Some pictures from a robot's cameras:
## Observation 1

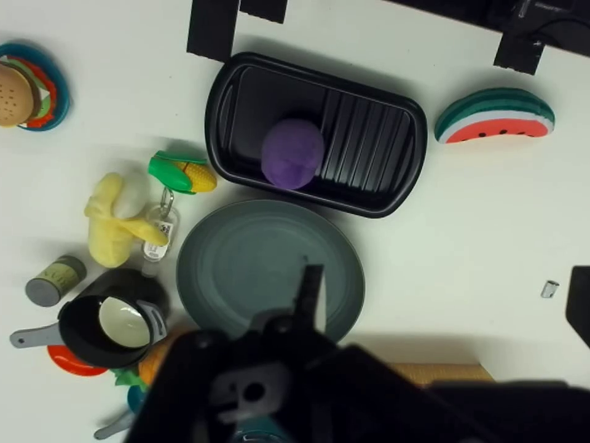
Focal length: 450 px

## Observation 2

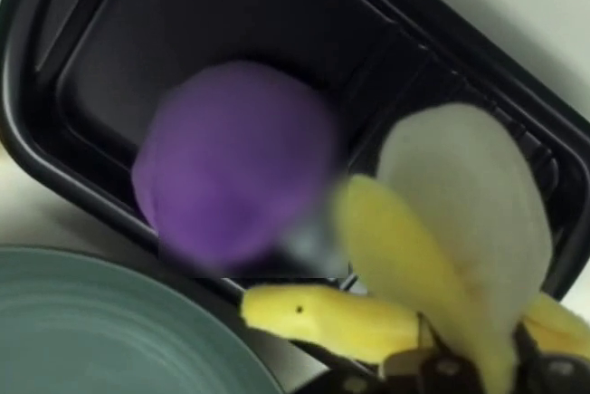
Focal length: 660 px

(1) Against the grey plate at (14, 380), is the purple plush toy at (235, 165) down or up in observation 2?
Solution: up
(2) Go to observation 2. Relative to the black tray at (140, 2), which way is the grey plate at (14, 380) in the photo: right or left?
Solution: left
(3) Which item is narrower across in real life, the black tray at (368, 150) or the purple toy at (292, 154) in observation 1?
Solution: the purple toy
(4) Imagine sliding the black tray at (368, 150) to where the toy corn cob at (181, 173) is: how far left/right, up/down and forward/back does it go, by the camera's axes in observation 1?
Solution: left by 22.1 centimetres, down by 3.0 centimetres, back by 1.1 centimetres
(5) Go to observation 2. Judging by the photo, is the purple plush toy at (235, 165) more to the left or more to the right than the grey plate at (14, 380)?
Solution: right
